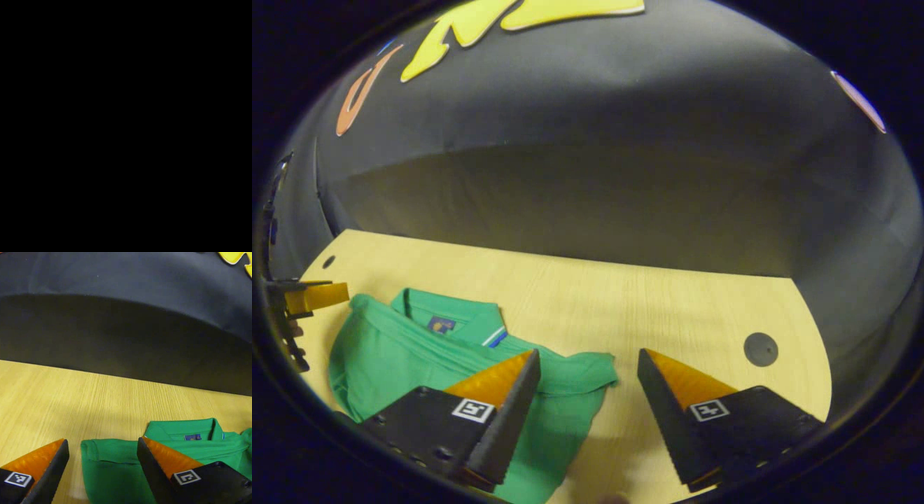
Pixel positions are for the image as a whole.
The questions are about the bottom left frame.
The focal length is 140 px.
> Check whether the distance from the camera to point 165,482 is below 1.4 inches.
No.
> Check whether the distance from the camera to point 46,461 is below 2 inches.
No.
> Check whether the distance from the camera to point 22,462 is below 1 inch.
No.
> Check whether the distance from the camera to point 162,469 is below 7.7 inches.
Yes.
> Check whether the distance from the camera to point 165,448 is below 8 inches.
Yes.
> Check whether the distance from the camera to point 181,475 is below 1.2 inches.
No.
